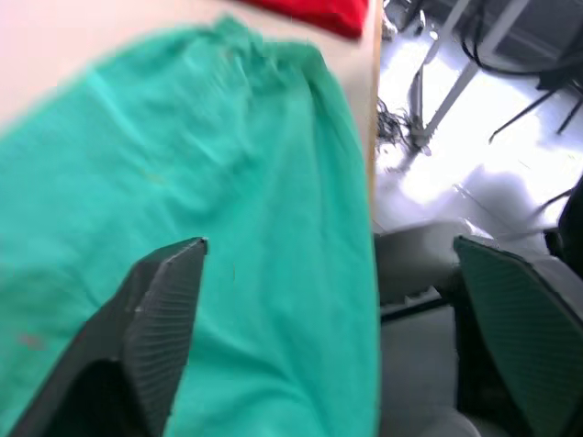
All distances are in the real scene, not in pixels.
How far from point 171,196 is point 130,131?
6.3 cm

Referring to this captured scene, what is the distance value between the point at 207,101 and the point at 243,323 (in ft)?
0.588

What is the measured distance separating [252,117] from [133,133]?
91 millimetres

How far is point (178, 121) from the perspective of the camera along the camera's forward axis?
0.866 feet

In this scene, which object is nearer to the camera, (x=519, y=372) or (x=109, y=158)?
(x=519, y=372)

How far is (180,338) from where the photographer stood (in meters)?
0.080

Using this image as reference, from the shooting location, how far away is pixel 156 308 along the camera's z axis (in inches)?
2.63

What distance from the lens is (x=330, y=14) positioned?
1.443 feet

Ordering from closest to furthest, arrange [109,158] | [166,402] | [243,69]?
[166,402]
[109,158]
[243,69]

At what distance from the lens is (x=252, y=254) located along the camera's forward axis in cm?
21.6

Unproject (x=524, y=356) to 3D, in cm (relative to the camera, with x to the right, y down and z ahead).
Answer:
(4.8, 2.8, 7.3)

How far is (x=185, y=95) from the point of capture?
0.278 m

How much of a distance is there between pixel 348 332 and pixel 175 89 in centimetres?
21.9

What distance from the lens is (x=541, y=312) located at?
69 millimetres

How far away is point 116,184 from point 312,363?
155mm

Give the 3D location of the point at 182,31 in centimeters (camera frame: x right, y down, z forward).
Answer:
(-10.1, -17.2, 33.0)

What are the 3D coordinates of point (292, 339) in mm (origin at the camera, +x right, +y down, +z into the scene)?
(0, 63, 190)

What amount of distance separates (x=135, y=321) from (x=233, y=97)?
263 mm

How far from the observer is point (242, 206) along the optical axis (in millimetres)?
235

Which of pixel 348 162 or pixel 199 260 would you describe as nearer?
pixel 199 260

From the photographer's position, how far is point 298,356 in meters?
0.186

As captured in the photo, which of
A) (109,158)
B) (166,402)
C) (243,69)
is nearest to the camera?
(166,402)

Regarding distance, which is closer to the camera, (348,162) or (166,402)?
(166,402)
